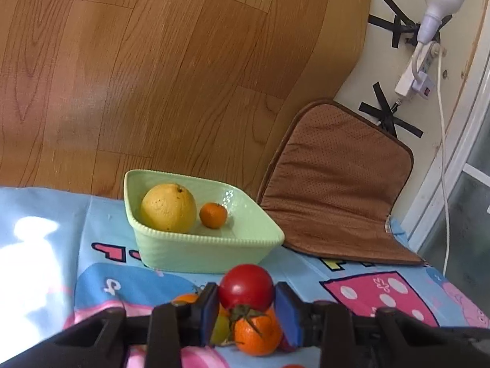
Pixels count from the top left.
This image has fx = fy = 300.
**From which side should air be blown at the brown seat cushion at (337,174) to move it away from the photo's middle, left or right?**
left

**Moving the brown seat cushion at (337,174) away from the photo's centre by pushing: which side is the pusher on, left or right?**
left

